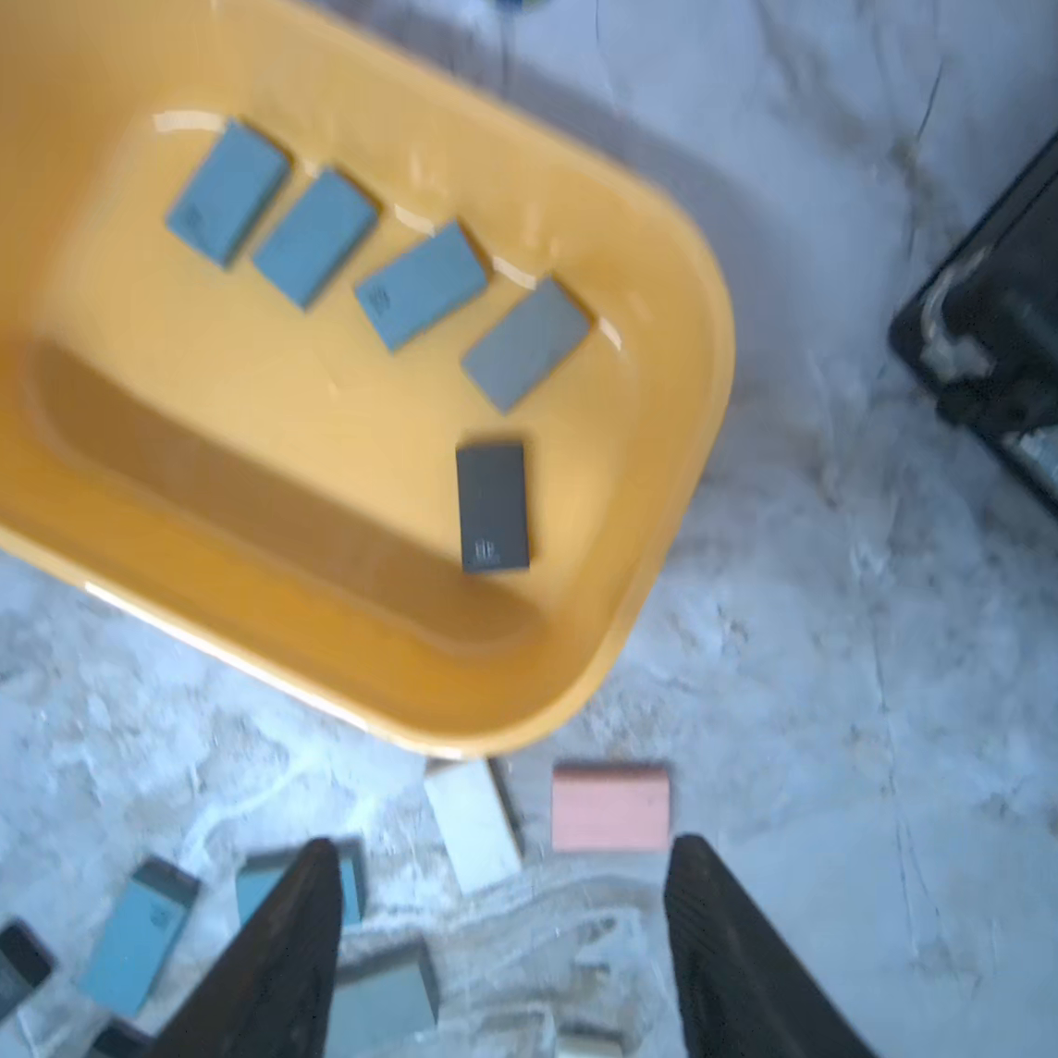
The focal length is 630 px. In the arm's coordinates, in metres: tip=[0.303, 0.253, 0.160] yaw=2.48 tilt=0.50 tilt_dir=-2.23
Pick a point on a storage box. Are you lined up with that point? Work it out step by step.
Storage box: at (257, 667)
Where the gripper would land: (510, 715)
Gap right in the picture ~ -0.071 m
Gap up in the picture ~ 0.013 m
Picture right, in the arm's axes = (cos(yaw), sin(yaw)) = (cos(2.48), sin(2.48)) = (-0.789, 0.614)
Picture up, in the arm's axes = (-sin(yaw), cos(yaw)) = (-0.614, -0.789)
Move = gap right * picture right + gap up * picture up = -0.071 * (-0.789, 0.614) + 0.013 * (-0.614, -0.789) = (0.048, -0.054) m
Target = tip + move = (0.303, 0.253) + (0.048, -0.054) = (0.351, 0.199) m
Distance to move = sqrt(0.048**2 + (-0.054)**2) = 0.072 m
Lined up (within 0.02 m)? 0.072 >= 0.02, so no
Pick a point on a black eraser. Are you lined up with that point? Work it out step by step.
Black eraser: at (493, 507)
Where the gripper would land: (510, 715)
Gap right in the picture ~ -0.007 m
Gap up in the picture ~ 0.058 m
Picture right, in the arm's axes = (cos(yaw), sin(yaw)) = (cos(2.48), sin(2.48)) = (-0.789, 0.614)
Picture up, in the arm's axes = (-sin(yaw), cos(yaw)) = (-0.614, -0.789)
Move = gap right * picture right + gap up * picture up = -0.007 * (-0.789, 0.614) + 0.058 * (-0.614, -0.789) = (-0.030, -0.050) m
Target = tip + move = (0.303, 0.253) + (-0.030, -0.050) = (0.273, 0.203) m
Distance to move = sqrt((-0.030)**2 + (-0.050)**2) = 0.058 m
Lined up (within 0.02 m)? 0.058 >= 0.02, so no
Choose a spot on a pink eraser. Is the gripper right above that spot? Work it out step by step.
Pink eraser: at (611, 805)
Where the gripper would land: (510, 715)
Gap right in the picture ~ 0.038 m
Gap up in the picture ~ -0.045 m
Picture right, in the arm's axes = (cos(yaw), sin(yaw)) = (cos(2.48), sin(2.48)) = (-0.789, 0.614)
Picture up, in the arm's axes = (-sin(yaw), cos(yaw)) = (-0.614, -0.789)
Move = gap right * picture right + gap up * picture up = 0.038 * (-0.789, 0.614) + (-0.045) * (-0.614, -0.789) = (-0.002, 0.059) m
Target = tip + move = (0.303, 0.253) + (-0.002, 0.059) = (0.301, 0.312) m
Distance to move = sqrt((-0.002)**2 + 0.059**2) = 0.059 m
Lined up (within 0.02 m)? 0.059 >= 0.02, so no
